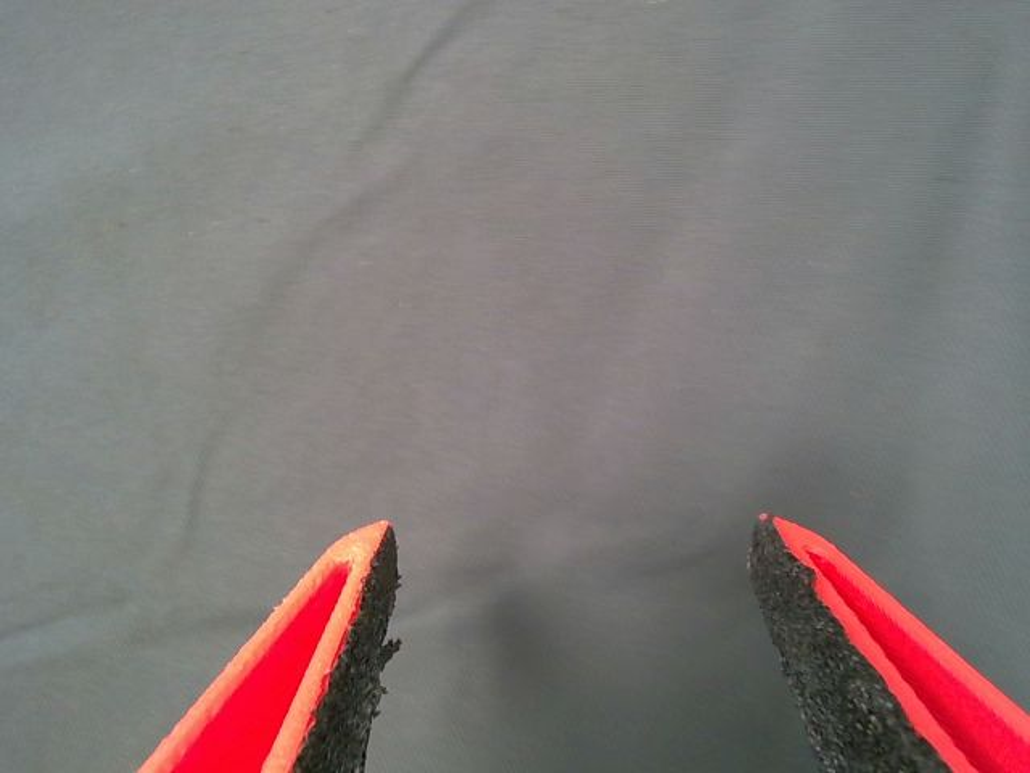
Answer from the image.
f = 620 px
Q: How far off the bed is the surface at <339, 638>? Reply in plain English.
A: Measured up from the bed, the surface at <339, 638> is at 7.2 cm.
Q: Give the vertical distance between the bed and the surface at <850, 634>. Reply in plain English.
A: Relative to the bed, the height of the surface at <850, 634> is 6.6 cm.
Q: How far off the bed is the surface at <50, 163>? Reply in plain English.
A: Measured up from the bed, the surface at <50, 163> is at 0.0 cm.
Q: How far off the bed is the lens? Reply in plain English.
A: The lens's height over the bed is 14.0 cm.
